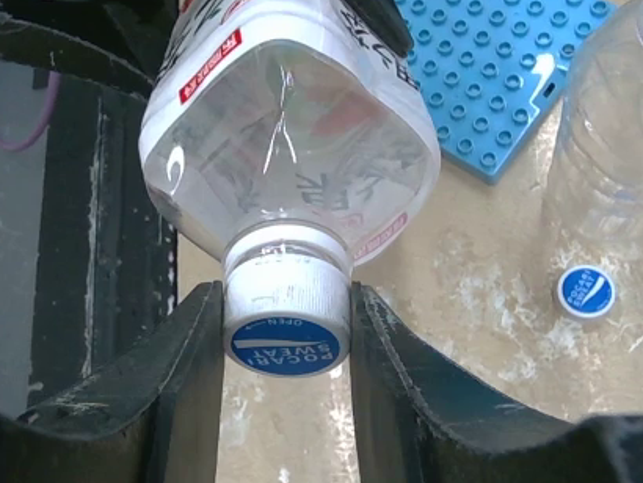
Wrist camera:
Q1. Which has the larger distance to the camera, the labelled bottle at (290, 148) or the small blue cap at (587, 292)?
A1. The small blue cap.

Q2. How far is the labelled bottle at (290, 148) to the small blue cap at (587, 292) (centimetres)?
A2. 24cm.

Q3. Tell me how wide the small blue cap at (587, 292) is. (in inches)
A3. 1in.

